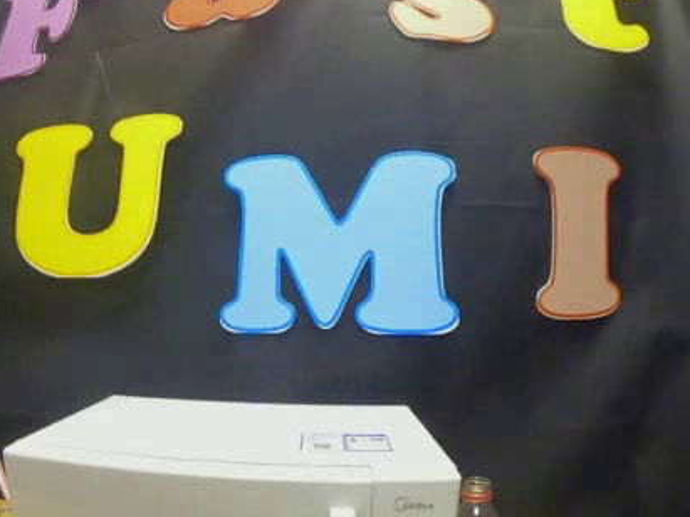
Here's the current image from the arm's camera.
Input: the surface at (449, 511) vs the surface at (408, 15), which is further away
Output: The surface at (408, 15)
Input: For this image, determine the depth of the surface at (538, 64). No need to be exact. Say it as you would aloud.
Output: Eight hundred twenty-seven millimetres
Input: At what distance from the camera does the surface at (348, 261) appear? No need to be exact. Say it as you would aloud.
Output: Seven hundred eighty-eight millimetres
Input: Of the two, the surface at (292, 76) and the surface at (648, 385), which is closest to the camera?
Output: The surface at (648, 385)
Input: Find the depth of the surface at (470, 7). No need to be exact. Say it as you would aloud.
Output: Eight hundred fifty-five millimetres
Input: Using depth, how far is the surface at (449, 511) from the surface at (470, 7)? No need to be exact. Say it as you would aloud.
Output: Eight hundred eighty-five millimetres
